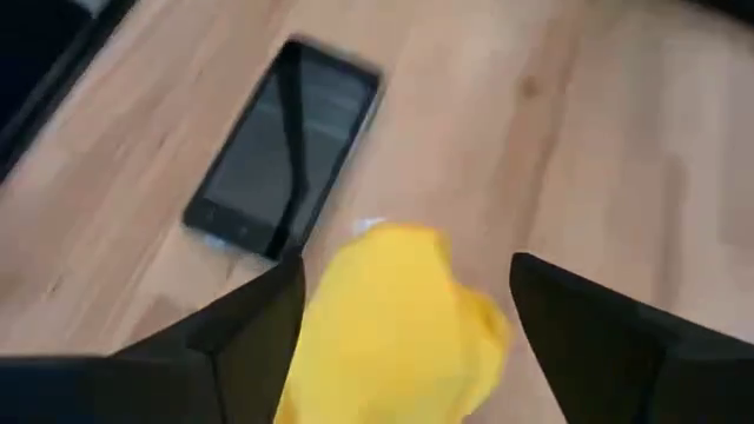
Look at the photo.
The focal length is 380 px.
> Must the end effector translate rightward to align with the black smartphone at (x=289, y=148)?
No.
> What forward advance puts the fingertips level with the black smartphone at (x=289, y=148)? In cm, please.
Approximately 14.8 centimeters.
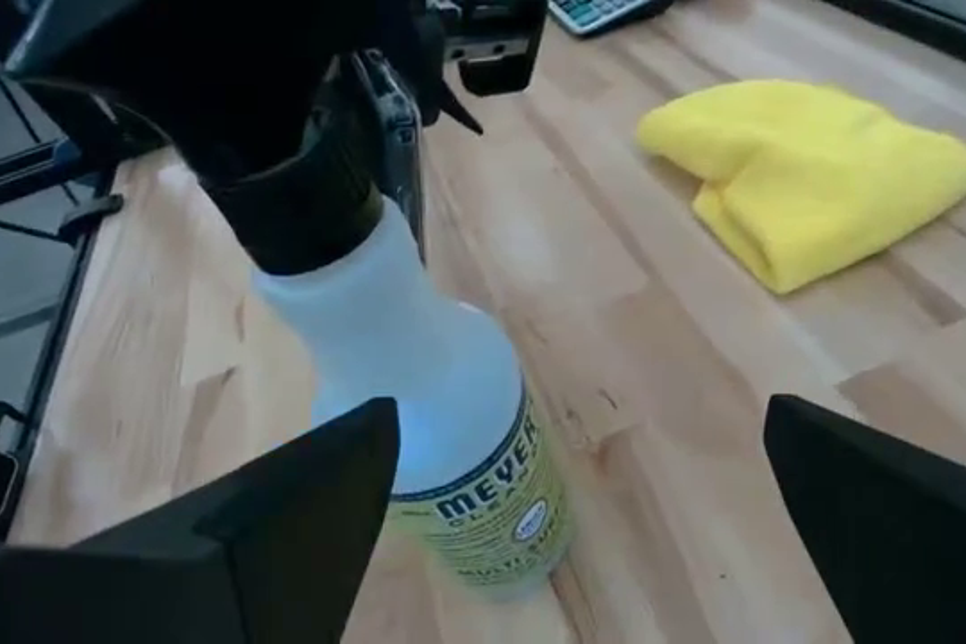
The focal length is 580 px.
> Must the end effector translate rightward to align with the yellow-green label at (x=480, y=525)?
No.
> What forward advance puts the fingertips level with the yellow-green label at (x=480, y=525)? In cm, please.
Approximately 6.2 centimeters.
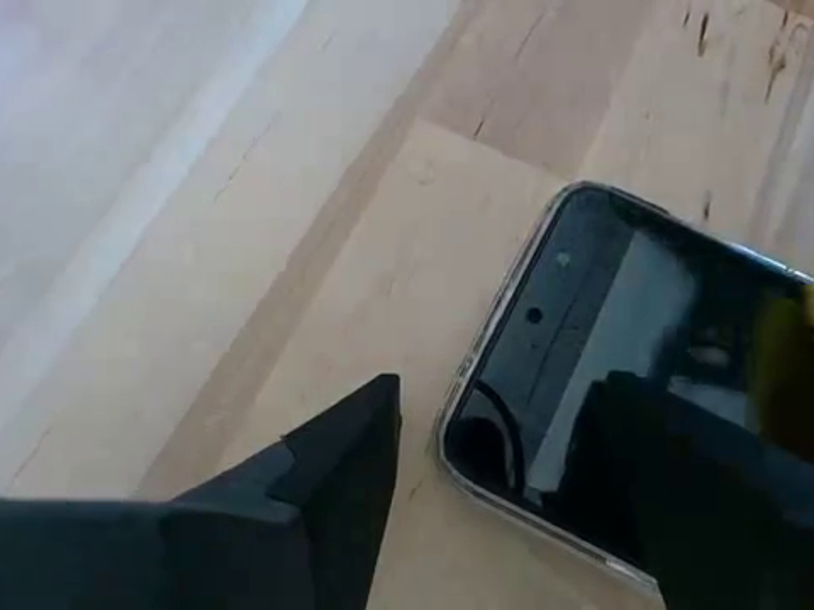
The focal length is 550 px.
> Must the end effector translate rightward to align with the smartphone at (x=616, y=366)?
Yes.
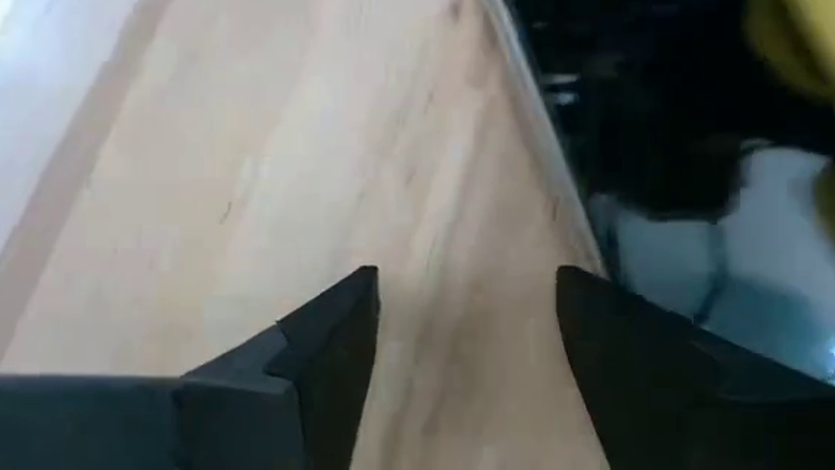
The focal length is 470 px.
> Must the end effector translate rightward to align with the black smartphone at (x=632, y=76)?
Yes.
